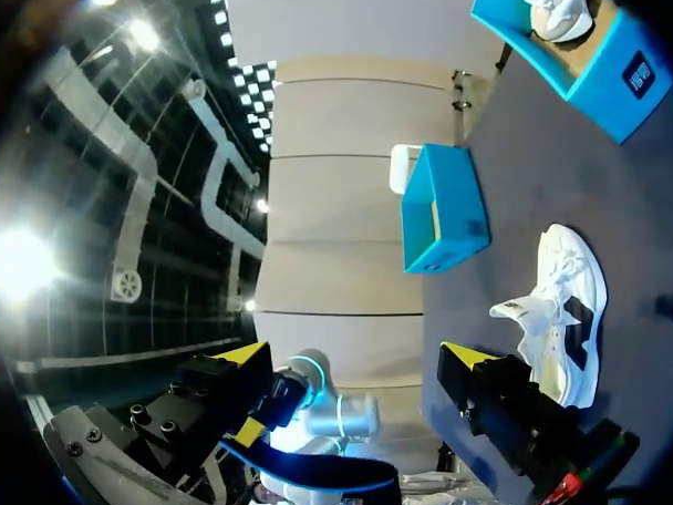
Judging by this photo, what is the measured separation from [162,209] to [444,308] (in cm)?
415.4

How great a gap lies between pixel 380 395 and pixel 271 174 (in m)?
2.303

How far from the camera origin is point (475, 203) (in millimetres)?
507

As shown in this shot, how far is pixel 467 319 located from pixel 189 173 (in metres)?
4.606

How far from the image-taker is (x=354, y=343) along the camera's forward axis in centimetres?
176.1

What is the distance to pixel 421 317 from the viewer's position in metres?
1.703

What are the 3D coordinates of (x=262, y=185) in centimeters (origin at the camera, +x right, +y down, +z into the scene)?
(-175.1, -157.9, 517.0)

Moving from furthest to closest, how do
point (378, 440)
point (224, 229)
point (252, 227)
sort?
point (252, 227) > point (224, 229) > point (378, 440)

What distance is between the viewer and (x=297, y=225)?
210.7cm

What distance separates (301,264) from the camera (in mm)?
1984

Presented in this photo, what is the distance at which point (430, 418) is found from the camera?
0.740 m

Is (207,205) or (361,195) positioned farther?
(207,205)

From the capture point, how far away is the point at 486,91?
4.243 ft

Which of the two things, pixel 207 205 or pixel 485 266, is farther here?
pixel 207 205

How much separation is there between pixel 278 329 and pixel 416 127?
2.200 meters

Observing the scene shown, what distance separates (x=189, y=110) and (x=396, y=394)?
17.155 feet

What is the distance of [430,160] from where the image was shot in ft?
1.807

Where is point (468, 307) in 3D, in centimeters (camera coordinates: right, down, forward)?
(37.7, 15.6, 57.8)

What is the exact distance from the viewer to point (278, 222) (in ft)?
6.940

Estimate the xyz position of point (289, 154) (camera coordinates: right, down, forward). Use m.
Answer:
(-0.461, -0.934, 2.064)

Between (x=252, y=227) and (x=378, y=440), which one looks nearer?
(x=378, y=440)

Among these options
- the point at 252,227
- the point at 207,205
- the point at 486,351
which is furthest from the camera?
the point at 252,227

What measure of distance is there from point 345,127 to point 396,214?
95.0 centimetres
